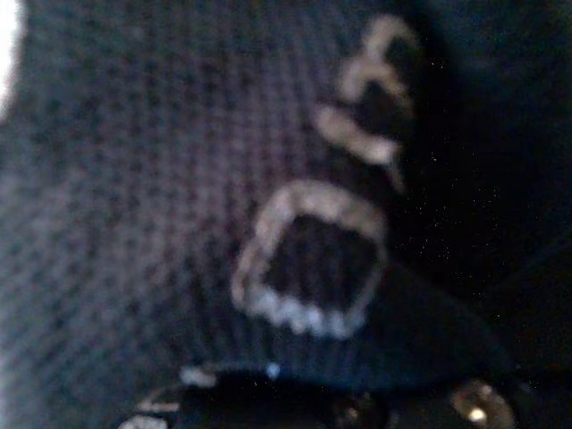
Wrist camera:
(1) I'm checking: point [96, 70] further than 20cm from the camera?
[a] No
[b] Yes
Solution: a
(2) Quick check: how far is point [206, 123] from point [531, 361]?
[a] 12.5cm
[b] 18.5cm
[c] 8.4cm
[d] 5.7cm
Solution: c
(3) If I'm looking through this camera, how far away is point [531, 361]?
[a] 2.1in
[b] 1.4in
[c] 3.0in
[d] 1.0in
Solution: c
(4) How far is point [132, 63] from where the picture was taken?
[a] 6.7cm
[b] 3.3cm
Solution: a
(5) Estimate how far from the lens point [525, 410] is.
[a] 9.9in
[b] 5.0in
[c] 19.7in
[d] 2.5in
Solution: d
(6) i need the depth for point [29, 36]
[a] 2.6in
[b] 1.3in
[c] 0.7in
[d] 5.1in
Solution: a
